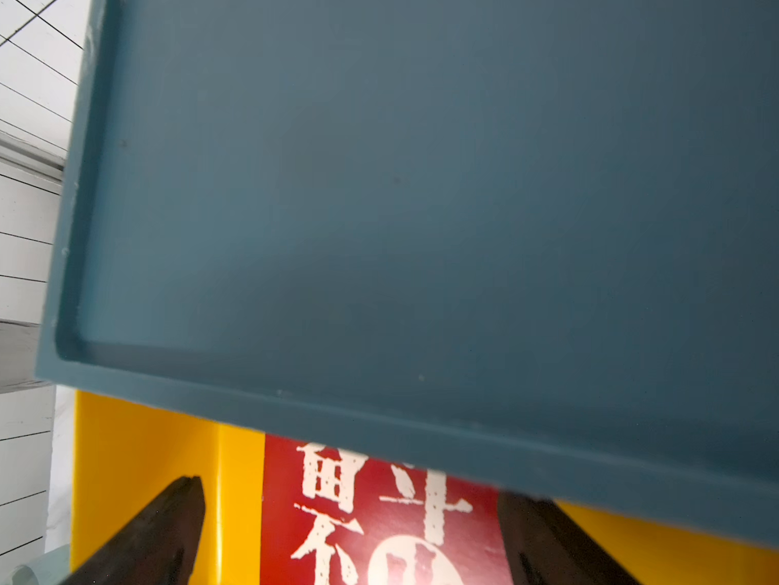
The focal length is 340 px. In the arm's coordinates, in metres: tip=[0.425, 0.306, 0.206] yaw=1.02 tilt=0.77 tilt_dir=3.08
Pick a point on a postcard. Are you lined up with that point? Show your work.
Postcard: at (375, 539)
Where the gripper would land if it went straight down: (388, 468)
Error right in the image ≈ -0.006 m
Error up in the image ≈ -0.024 m
Image right, in the arm's axes = (cos(yaw), sin(yaw)) = (cos(1.02), sin(1.02)) = (0.523, 0.852)
Image up, in the arm's axes = (-sin(yaw), cos(yaw)) = (-0.852, 0.523)
Move = error right * image right + error up * image up = -0.006 * (0.523, 0.852) + (-0.024) * (-0.852, 0.523) = (0.017, -0.018) m
Goal = tip + move = (0.425, 0.306) + (0.017, -0.018) = (0.442, 0.288) m
Length of the move = sqrt(0.017^2 + (-0.018)^2) = 0.025 m
Lined up (within 0.02 m)? 0.025 >= 0.02, so no
